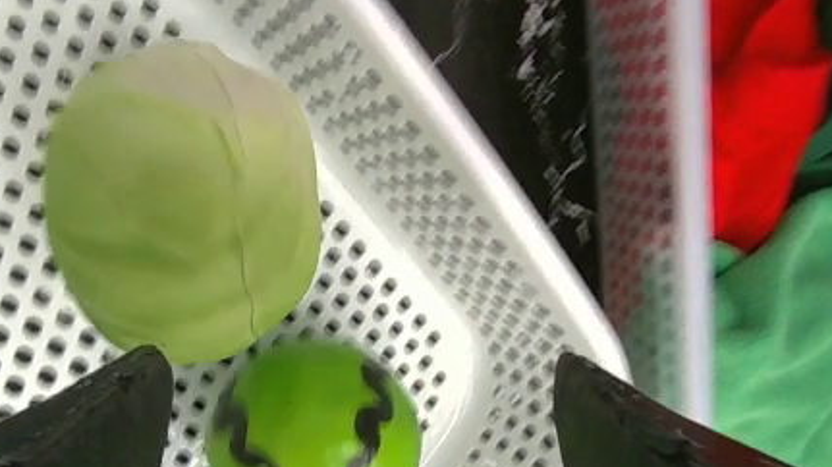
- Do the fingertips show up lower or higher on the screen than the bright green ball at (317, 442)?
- Higher.
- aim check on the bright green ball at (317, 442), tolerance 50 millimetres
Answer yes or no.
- No.
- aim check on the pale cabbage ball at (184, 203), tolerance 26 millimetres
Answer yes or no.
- No.
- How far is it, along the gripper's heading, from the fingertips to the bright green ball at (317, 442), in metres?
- Approximately 0.045 metres.
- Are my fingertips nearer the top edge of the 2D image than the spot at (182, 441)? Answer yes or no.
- Yes.
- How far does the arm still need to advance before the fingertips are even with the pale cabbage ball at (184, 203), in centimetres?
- Approximately 7.5 centimetres.
